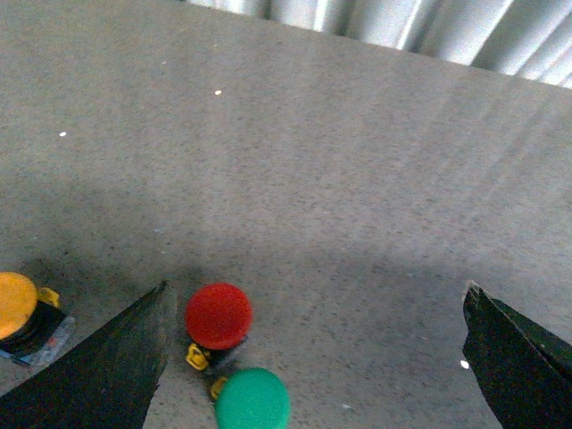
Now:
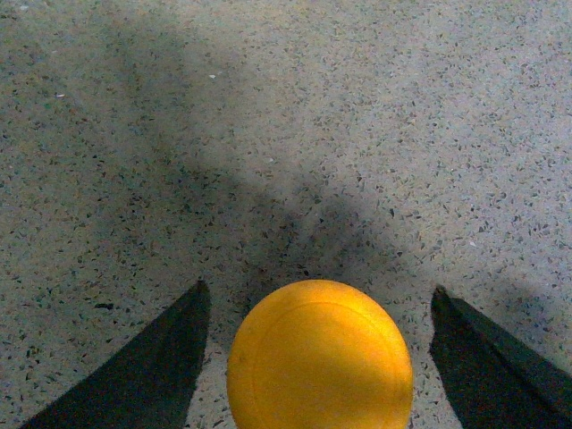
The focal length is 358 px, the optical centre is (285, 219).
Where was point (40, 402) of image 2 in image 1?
out of view
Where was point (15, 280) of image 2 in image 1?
out of view
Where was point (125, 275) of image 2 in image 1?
out of view
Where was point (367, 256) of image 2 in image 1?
[92, 272]
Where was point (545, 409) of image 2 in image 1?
on the gripper
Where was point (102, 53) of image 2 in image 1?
out of view
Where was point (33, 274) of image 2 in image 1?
out of view
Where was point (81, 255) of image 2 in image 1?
out of view
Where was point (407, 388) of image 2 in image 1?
moved
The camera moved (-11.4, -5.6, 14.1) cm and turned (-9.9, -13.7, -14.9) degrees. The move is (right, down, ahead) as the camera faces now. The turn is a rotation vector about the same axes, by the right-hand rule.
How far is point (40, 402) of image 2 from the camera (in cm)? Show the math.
Same point in image 1: out of view, so can't triangulate
Estimated depth ≈ 12.4 cm
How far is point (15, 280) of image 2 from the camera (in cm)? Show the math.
Same point in image 1: out of view, so can't triangulate
Estimated depth ≈ 13.8 cm
